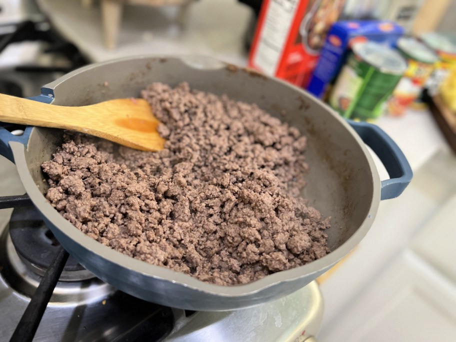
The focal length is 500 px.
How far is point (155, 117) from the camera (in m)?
0.575
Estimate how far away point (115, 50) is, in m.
0.735
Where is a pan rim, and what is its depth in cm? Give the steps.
Position in the image: (177, 275)
Opposite edges: (32, 200), (365, 232)
Span in pixels = sqrt((365 - 32)**2 + (232 - 200)**2) = 335 px
Real span ~ 25.2 cm
Depth = focal length * real span / span in pixels = 500 * 25.2 / 335 = 37.6 cm
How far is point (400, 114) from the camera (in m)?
0.781
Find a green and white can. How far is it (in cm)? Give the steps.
Position in the image: (367, 81)
Opposite edges: (343, 116), (389, 48)
Span in pixels = sqrt((389 - 343)**2 + (116 - 48)**2) = 82 px
Real span ~ 11.1 cm
Depth = focal length * real span / span in pixels = 500 * 11.1 / 82 = 67.7 cm
